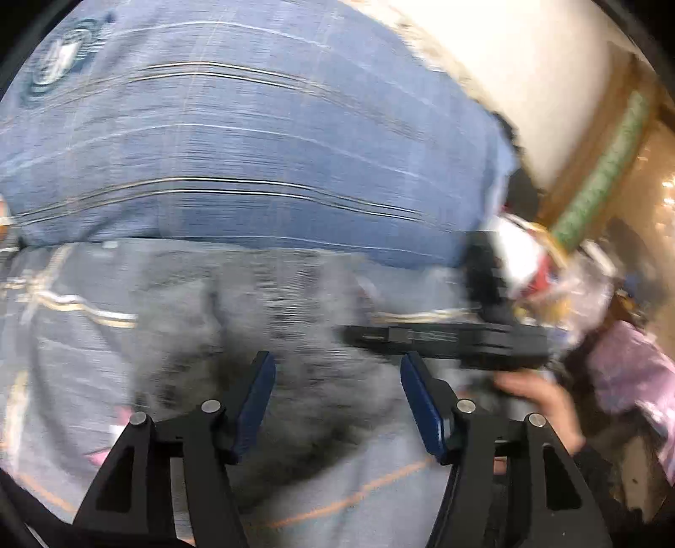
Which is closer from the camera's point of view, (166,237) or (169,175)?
(169,175)

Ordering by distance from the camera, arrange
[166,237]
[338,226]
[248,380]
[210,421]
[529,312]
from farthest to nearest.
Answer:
[529,312], [338,226], [166,237], [248,380], [210,421]

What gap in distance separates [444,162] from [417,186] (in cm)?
9.6

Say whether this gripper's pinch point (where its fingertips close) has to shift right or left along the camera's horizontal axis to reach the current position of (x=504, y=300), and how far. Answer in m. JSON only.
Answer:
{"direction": "right", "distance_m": 0.122}

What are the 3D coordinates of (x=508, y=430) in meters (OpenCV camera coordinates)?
(0.056, 0.046, 0.061)

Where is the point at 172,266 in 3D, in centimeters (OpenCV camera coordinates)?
(-19.5, -2.6, 26.4)

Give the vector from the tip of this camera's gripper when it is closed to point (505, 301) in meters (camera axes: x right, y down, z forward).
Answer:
(0.123, -0.026, 0.029)

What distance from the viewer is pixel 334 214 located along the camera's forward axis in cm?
40.8

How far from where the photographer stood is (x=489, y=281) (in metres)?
0.167

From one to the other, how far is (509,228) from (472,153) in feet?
0.657

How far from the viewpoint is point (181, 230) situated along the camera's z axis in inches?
12.01

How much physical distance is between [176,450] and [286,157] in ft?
1.149

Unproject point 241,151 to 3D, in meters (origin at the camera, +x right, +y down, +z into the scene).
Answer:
(-0.122, -0.177, 0.287)

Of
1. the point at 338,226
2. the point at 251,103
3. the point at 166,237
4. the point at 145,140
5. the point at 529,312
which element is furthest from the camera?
the point at 529,312

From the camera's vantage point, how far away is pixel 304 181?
1.155 ft

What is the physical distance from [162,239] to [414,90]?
1.566 feet

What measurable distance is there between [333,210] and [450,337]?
0.998 ft

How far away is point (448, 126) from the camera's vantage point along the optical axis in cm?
41.9

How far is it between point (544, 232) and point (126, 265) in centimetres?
90.4

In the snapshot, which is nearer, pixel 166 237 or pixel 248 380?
pixel 248 380

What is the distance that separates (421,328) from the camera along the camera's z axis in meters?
0.162

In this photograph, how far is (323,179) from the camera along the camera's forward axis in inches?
14.36

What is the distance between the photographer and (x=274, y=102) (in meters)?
0.272

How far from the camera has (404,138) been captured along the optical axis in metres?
0.392

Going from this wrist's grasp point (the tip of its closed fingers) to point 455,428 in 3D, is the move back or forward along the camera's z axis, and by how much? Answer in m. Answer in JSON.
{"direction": "back", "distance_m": 0.061}

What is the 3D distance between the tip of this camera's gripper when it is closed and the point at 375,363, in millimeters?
97

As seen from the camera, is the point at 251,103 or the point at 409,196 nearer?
the point at 251,103
